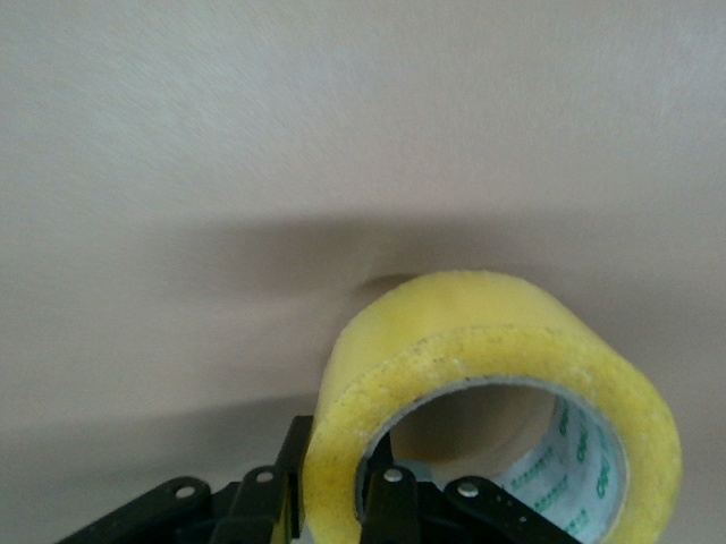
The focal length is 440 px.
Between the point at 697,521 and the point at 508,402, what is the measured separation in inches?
5.52

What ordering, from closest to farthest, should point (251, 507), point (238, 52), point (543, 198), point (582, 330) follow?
1. point (251, 507)
2. point (582, 330)
3. point (238, 52)
4. point (543, 198)

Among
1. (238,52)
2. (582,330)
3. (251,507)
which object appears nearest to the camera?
(251,507)

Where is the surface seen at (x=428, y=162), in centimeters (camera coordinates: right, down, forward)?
(2.3, -4.3, 16.7)

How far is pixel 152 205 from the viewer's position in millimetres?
160

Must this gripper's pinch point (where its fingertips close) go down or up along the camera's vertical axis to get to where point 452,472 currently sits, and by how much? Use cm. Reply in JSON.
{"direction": "down", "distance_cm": 2.1}

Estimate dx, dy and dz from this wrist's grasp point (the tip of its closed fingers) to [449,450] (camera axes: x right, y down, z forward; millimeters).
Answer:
(46, 13, 24)

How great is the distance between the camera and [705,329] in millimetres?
200

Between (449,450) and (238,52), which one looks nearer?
(238,52)

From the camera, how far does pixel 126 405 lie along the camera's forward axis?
0.177 metres

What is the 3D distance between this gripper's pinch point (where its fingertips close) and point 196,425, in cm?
6.3

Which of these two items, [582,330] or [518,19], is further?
[518,19]

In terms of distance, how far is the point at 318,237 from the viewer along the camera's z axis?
16.9cm

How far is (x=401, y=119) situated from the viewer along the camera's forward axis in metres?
0.162

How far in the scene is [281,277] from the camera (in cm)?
17.2

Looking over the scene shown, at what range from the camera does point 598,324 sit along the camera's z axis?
0.631 feet

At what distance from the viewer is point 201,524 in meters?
0.106

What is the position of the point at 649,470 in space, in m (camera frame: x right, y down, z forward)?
(0.081, 0.055, 0.124)

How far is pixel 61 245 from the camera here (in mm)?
160

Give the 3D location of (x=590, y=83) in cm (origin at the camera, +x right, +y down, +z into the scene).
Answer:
(8.6, -7.4, 16.7)

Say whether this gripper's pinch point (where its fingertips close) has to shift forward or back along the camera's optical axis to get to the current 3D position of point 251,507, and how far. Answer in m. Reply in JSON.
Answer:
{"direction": "back", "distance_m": 0.063}

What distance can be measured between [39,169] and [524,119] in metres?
0.178

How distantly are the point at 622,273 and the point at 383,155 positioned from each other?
0.378 feet

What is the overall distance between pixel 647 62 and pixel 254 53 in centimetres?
14.8

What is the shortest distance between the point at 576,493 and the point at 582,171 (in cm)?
12.0

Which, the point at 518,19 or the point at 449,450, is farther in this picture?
the point at 449,450

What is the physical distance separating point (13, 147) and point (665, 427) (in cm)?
22.5
